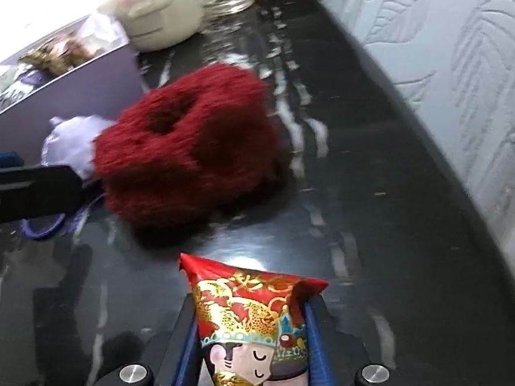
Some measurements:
Q1. which way does the red scrunchie at (198, 143) move in the image to get to the red candy wrapper at (250, 320), up or down?
A1. down

Q2. In terms of width, is the red scrunchie at (198, 143) smaller than 8.3 inches? Write 1 for yes and 0 for no.
A2. 1

Q3. If the gripper picked up the red scrunchie at (198, 143), would it bring it closer to the camera or farther from the camera to place it at the red candy wrapper at (250, 320)?
A3. closer

